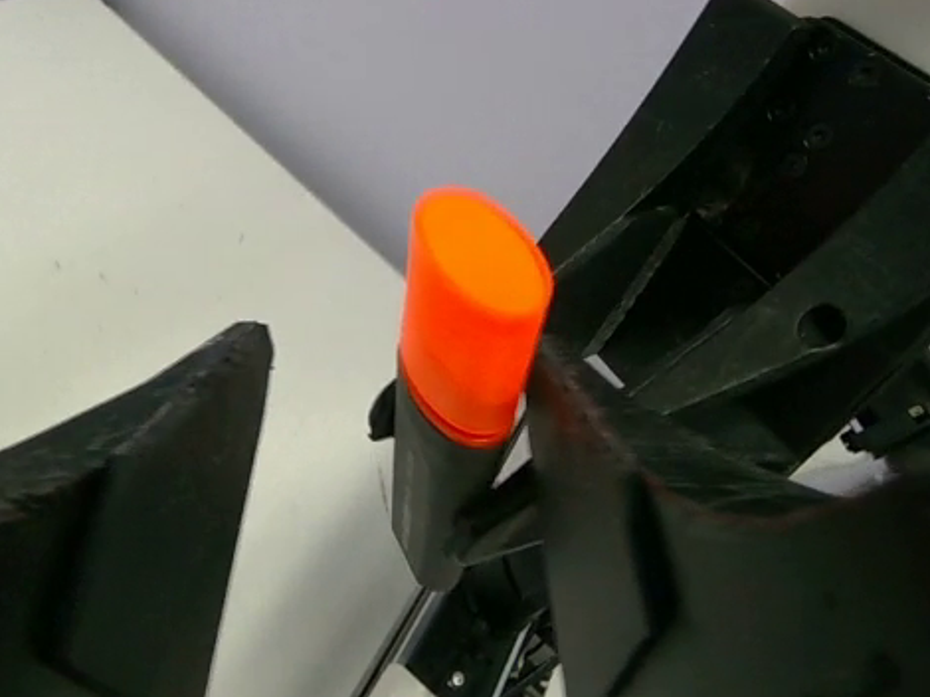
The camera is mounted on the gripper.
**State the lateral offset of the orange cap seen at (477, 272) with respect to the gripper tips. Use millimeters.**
14 millimeters right

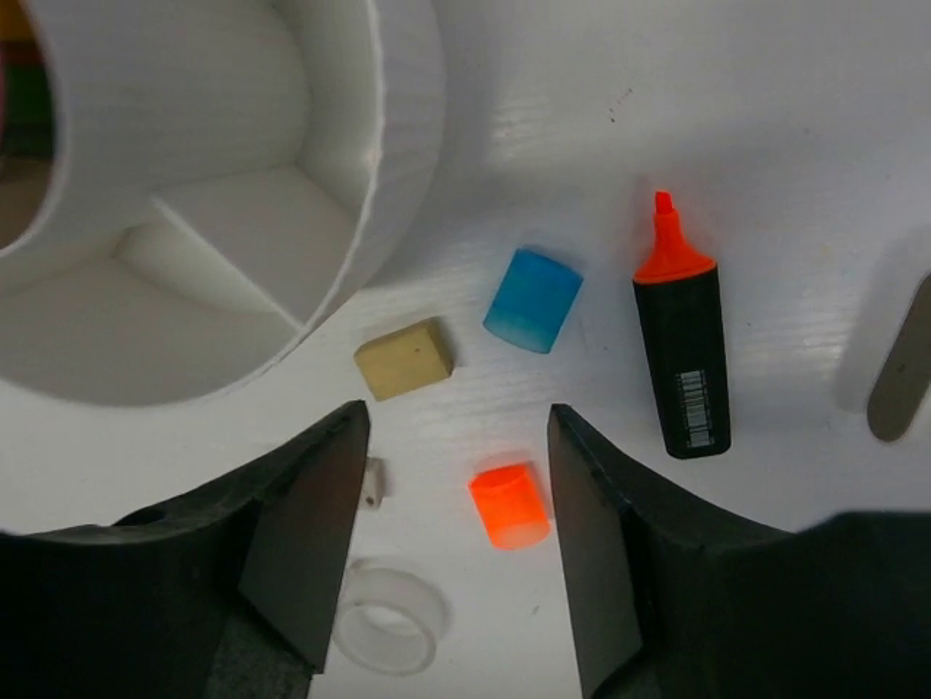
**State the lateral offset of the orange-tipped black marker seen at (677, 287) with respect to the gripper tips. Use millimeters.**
71 millimeters right

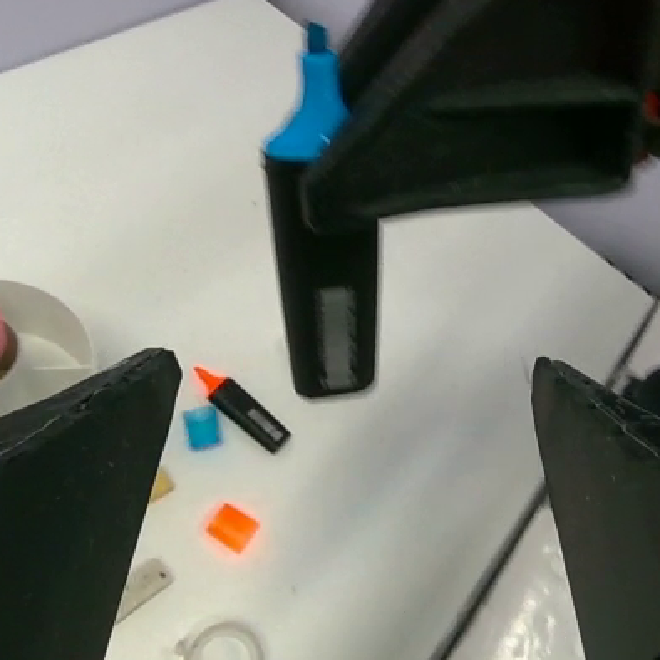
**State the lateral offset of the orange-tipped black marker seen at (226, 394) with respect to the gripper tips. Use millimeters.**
121 millimeters left

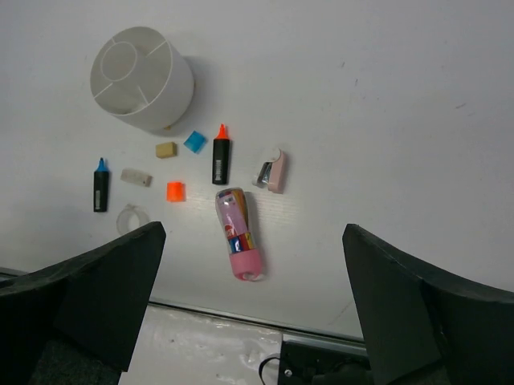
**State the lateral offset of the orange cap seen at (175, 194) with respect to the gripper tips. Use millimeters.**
141 millimeters left

